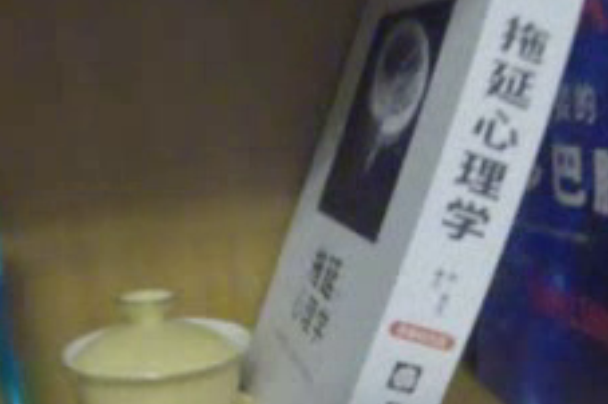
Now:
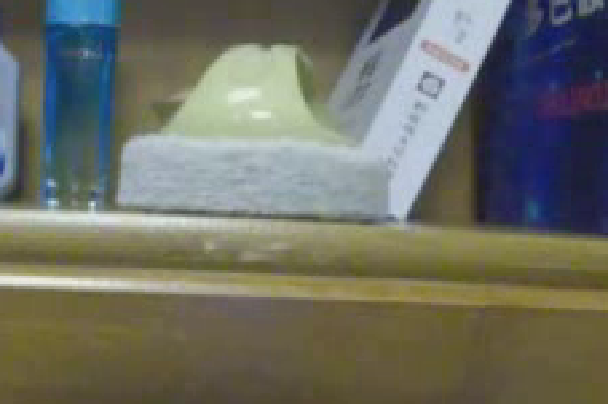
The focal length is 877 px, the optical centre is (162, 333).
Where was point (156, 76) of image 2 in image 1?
[63, 271]
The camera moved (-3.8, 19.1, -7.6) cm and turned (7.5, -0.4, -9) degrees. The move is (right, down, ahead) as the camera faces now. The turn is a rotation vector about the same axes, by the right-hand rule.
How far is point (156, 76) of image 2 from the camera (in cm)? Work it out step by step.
In image 1: (63, 271)
Lens distortion: too large to triangulate
Depth by eye: about 52.7 cm
